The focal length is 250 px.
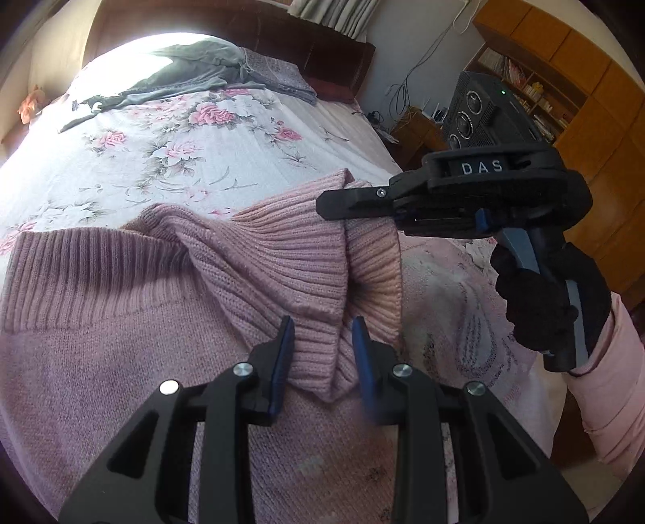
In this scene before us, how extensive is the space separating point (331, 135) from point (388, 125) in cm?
155.6

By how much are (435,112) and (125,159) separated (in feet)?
8.497

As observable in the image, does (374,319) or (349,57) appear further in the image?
(349,57)

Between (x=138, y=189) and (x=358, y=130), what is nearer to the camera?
(x=138, y=189)

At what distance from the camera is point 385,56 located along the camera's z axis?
1.359 metres

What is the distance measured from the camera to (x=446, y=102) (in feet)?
6.348

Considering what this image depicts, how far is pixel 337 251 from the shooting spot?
0.137 metres

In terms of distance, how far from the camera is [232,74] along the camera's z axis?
70.8 centimetres

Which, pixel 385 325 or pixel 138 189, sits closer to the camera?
pixel 385 325

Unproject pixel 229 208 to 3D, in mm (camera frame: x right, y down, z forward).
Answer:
(-154, -90, 375)

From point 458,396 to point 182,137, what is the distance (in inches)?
27.38

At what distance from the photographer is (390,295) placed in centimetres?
13.6

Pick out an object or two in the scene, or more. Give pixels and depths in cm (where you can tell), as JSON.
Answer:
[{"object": "floral bed sheet", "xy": [181, 141], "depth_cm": 48.5}, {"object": "dark headboard", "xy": [281, 36]}, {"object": "grey garment", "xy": [193, 76], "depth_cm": 62.6}, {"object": "pink knit sweater", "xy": [120, 343]}]

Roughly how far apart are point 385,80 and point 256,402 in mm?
2233

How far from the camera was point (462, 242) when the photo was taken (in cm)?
41.4

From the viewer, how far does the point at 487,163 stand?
0.262 feet

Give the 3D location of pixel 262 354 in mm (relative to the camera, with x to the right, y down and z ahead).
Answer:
(-23, 34, 87)

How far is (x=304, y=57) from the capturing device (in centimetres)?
112.0
